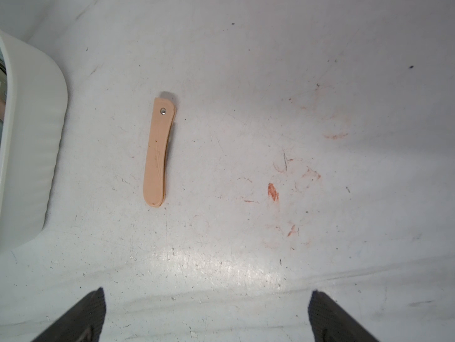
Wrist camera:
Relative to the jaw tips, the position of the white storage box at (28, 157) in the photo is higher.
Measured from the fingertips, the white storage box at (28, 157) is 9 in away.
